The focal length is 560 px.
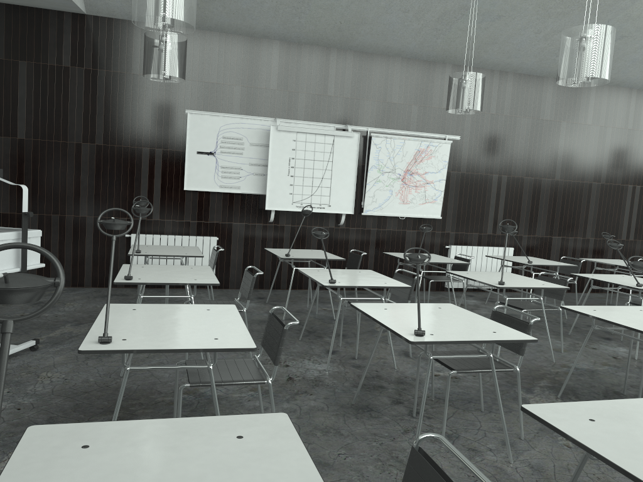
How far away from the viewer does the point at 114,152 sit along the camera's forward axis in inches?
267

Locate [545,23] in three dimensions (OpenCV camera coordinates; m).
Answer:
(2.80, -2.72, 6.96)

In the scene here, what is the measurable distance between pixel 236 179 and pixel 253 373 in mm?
4692

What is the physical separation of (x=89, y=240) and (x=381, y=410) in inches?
186

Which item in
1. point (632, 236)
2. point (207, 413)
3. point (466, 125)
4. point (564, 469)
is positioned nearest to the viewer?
point (564, 469)

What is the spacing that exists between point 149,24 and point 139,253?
2.46 m

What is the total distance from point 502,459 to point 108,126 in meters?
5.77

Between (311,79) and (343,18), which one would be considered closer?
(343,18)

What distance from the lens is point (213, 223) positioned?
7.17 meters

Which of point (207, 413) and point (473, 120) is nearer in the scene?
point (207, 413)

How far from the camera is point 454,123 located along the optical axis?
7.96 m

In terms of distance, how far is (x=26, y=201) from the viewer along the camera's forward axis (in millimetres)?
3888

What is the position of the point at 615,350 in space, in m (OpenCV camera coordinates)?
(2.79, 1.04, 5.30)

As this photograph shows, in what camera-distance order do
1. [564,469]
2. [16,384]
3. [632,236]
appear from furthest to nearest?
[632,236] > [16,384] > [564,469]

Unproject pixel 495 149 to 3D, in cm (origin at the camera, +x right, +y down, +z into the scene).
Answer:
(256, -134, 817)

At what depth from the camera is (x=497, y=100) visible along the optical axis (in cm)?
812

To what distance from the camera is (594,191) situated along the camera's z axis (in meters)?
8.71

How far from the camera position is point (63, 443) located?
140 centimetres

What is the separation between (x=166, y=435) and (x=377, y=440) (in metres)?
1.81

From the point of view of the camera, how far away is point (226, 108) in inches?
279

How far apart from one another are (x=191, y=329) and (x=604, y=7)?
6.54 metres

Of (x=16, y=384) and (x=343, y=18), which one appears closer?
(x=16, y=384)

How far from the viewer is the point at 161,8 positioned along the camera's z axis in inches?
124
